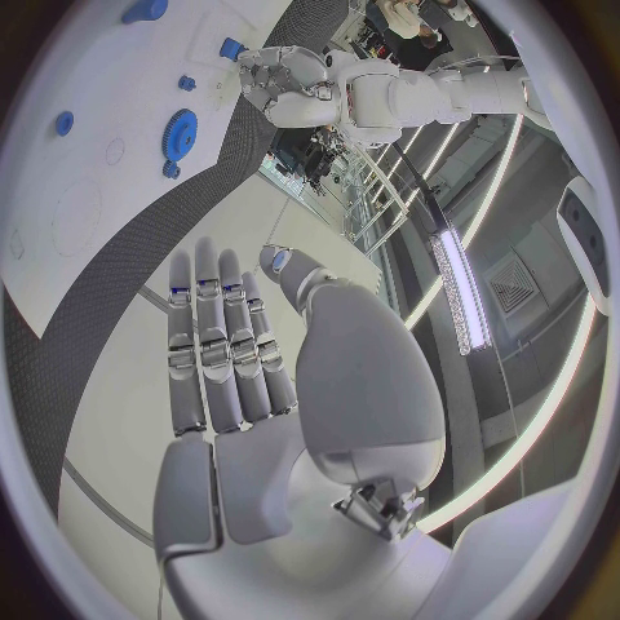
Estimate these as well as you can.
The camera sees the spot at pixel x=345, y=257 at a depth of 126.2 centimetres.
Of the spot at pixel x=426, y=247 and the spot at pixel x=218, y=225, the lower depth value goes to the spot at pixel x=218, y=225.
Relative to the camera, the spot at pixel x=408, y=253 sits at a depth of 236.8 centimetres.
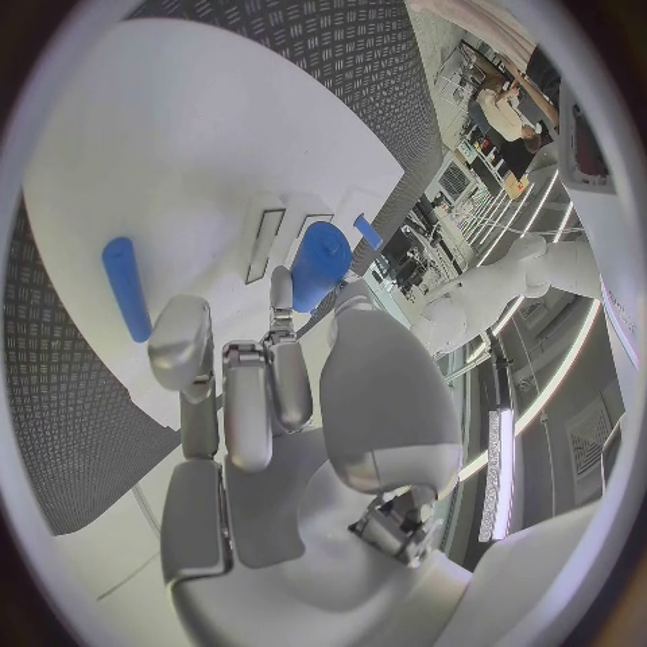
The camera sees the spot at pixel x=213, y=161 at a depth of 6.3 centimetres.
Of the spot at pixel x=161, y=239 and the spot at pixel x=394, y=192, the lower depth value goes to the spot at pixel x=161, y=239.
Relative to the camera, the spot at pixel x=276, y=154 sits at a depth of 8.6 centimetres.
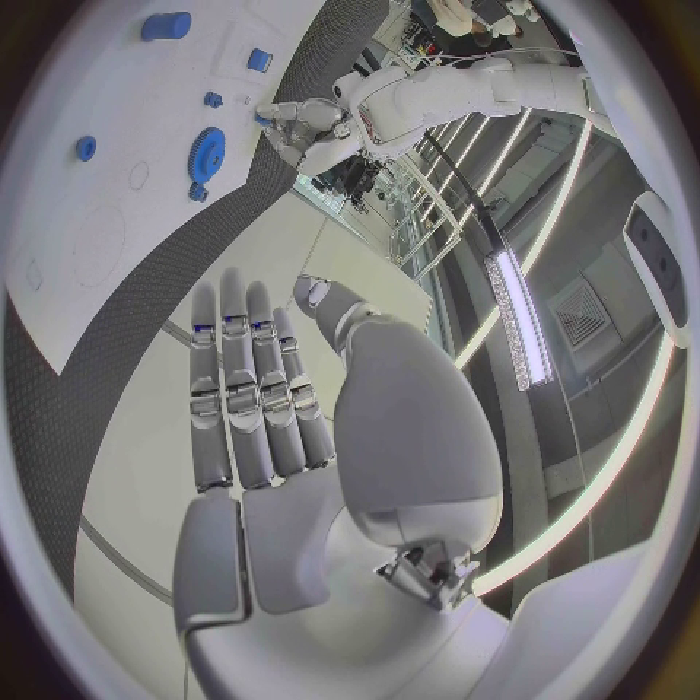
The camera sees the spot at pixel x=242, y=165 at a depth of 25.7 centimetres.
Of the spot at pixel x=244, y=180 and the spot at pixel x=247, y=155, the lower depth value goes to the spot at pixel x=247, y=155.
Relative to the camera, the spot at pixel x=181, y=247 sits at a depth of 21.7 centimetres.
